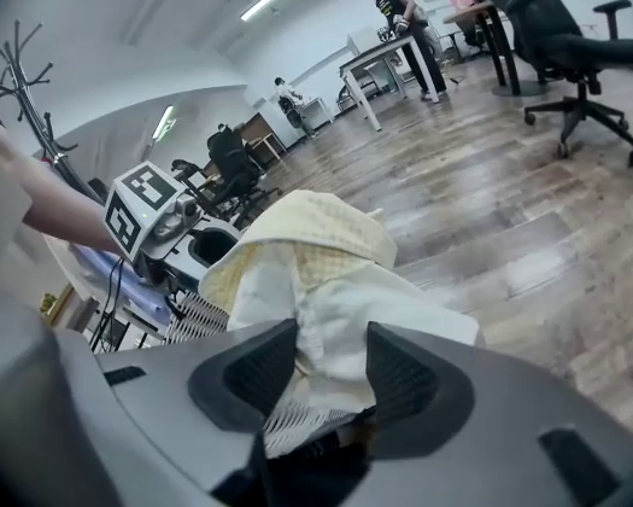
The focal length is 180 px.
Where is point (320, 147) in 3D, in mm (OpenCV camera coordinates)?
(39, -1614, 2518)

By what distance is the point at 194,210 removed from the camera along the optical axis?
20.9cm

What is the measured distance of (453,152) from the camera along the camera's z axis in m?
0.716

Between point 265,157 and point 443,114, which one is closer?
point 443,114

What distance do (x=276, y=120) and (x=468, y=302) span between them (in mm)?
5505

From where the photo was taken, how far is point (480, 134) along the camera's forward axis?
0.655m

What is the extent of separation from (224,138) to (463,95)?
261.4 cm

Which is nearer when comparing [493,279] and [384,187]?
[493,279]

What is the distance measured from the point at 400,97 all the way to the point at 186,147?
20.489 ft

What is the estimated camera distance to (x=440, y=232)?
1.780 feet

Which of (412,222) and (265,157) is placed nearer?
(412,222)

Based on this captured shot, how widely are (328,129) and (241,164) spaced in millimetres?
2532

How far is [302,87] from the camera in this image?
3.443 meters

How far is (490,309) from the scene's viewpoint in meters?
0.330

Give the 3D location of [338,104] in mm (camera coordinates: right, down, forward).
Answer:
(490, -3679, 3641)

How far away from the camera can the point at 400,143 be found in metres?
1.120

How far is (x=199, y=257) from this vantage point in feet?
0.630

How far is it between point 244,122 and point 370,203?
5268mm

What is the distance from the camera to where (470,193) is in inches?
21.13

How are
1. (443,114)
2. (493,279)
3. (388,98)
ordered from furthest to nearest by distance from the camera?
(388,98) > (443,114) > (493,279)

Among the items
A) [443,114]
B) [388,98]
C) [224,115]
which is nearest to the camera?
[443,114]

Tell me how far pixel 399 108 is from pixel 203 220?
263.3cm

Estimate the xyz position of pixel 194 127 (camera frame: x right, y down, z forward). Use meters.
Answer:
(-3.764, -3.682, 4.211)
